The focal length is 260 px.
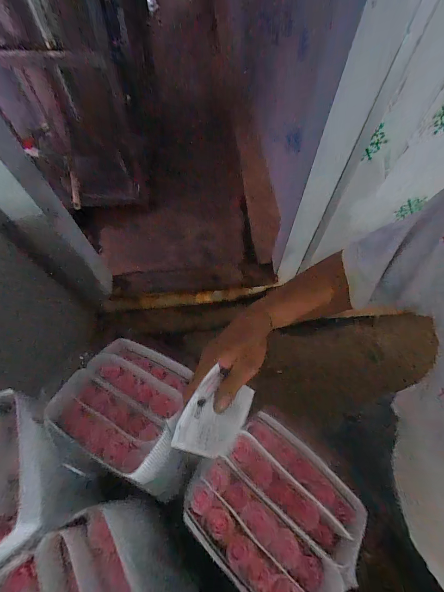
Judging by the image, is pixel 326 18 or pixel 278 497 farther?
pixel 326 18

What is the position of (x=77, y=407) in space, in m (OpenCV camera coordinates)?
(-0.232, 0.179, 0.424)

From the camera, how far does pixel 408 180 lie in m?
0.78

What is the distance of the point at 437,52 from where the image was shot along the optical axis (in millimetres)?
504

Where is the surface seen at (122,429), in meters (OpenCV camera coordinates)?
(-0.153, 0.207, 0.409)

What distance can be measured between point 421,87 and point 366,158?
0.16 metres

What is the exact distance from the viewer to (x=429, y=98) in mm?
581

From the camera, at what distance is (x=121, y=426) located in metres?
0.41

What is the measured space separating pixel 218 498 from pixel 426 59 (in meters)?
0.84

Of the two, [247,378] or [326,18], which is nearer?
[247,378]

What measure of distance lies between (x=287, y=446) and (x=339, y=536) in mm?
112

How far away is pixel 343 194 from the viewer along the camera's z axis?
811 mm

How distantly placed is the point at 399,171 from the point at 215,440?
84.9 cm

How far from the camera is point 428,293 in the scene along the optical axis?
27.2 centimetres

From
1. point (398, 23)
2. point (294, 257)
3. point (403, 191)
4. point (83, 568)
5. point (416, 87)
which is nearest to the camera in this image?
point (83, 568)

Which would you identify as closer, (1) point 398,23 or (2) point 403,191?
(1) point 398,23

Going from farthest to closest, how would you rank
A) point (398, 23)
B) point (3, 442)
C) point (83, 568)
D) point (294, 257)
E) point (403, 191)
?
1. point (294, 257)
2. point (403, 191)
3. point (398, 23)
4. point (3, 442)
5. point (83, 568)

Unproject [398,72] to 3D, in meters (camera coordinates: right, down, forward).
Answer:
(0.346, -0.438, 0.518)

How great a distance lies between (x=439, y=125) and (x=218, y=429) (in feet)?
2.69

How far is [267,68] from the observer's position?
0.41 metres

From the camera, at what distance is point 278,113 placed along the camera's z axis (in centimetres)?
55.2

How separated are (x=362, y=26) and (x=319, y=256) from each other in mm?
705

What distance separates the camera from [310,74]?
1.587 feet
